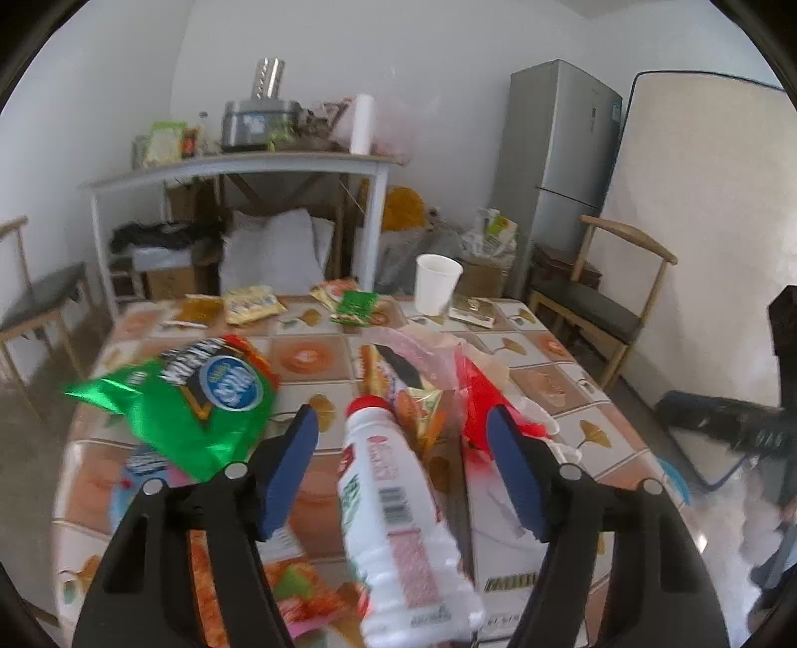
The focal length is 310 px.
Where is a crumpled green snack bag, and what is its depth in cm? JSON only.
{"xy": [185, 399], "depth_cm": 19.3}
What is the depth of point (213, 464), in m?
0.180
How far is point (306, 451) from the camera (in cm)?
9.5
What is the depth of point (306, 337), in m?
0.398
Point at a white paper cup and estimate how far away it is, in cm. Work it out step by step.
Pixel: (437, 290)
Edge pixels: (435, 317), (440, 255)
Apparent span = sqrt((440 - 435)^2 + (317 - 255)^2) = 62 px
Real span: about 10.4 cm
Depth = focal length * real span / apparent span = 310 * 10.4 / 62 = 52.0 cm
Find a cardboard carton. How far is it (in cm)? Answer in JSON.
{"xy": [503, 549], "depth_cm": 15.9}
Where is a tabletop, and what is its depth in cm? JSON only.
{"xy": [538, 344], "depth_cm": 47.5}
